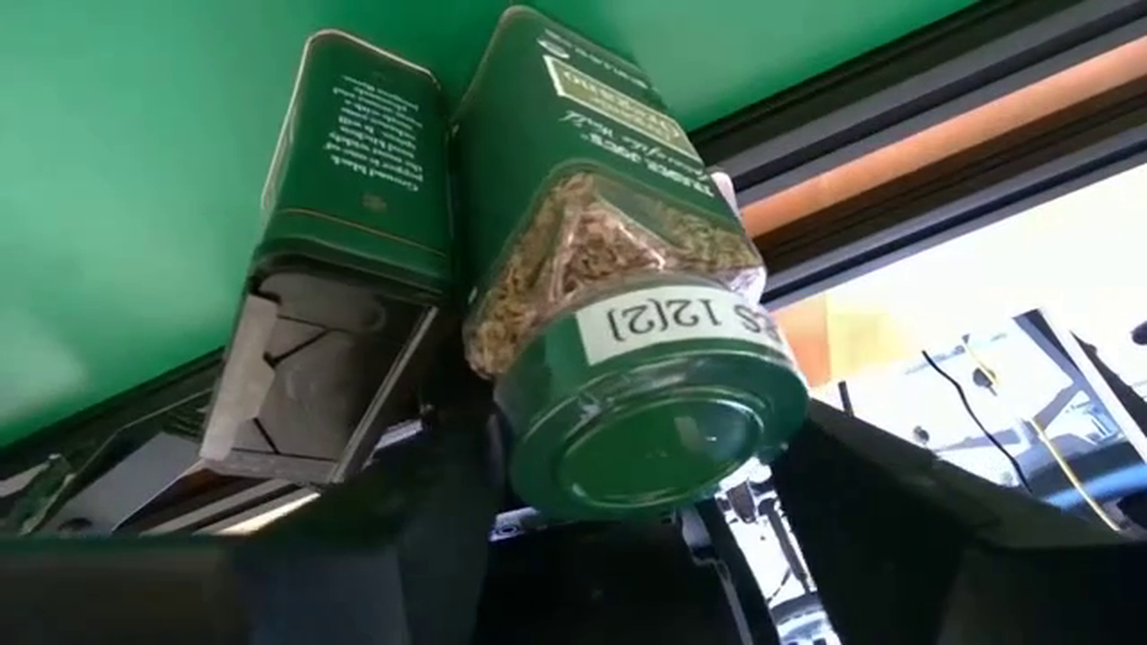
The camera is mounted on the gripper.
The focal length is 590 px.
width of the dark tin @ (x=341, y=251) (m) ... 0.031
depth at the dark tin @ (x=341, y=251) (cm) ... 9.5
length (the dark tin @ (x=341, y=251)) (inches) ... 4.2
